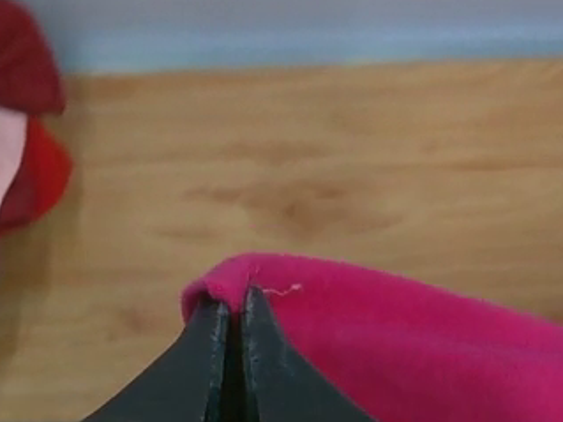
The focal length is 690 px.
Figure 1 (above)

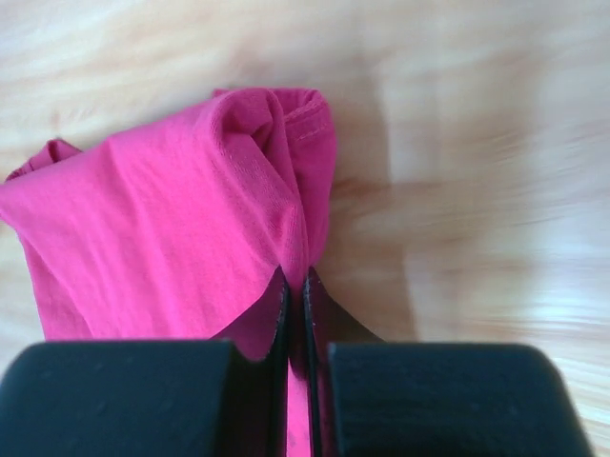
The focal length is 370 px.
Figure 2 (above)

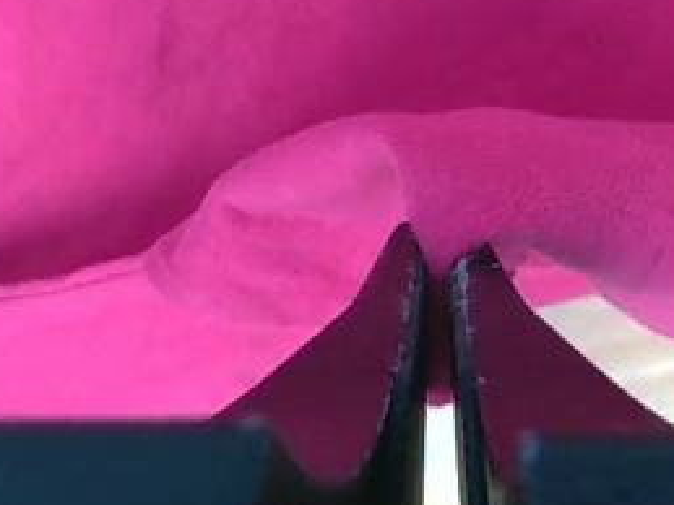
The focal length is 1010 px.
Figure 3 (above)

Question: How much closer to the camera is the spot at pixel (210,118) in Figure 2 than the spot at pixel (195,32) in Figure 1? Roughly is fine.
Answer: 51cm.

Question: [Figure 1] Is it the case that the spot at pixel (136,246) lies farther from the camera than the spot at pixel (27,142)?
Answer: Yep.

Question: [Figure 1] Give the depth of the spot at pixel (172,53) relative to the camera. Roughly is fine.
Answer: About 65cm.

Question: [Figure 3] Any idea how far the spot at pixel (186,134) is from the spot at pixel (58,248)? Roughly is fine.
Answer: About 6cm.

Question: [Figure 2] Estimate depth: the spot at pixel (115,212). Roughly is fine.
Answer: About 20cm.

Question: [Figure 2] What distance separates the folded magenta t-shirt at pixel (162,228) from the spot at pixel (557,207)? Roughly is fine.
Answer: About 17cm.

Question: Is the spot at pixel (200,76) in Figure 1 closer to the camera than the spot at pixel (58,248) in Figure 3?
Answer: Nope.

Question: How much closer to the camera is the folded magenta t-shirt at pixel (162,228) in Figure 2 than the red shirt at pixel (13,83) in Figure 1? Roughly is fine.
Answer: 31cm.

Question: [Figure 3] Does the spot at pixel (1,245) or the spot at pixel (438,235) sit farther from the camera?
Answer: The spot at pixel (1,245).

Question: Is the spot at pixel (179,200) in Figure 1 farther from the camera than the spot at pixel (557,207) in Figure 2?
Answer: Yep.

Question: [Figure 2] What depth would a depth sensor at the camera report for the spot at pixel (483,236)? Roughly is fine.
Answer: About 14cm.

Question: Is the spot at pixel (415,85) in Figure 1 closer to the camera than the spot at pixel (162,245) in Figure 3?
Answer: Nope.

